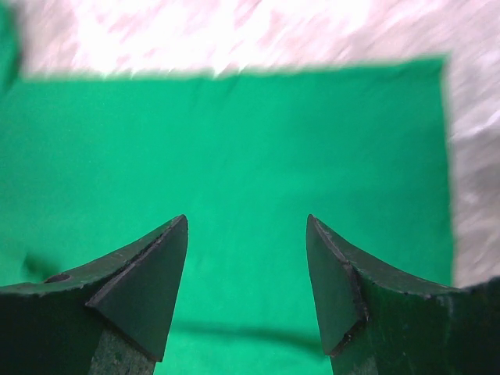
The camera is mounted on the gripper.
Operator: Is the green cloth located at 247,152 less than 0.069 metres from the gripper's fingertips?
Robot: no
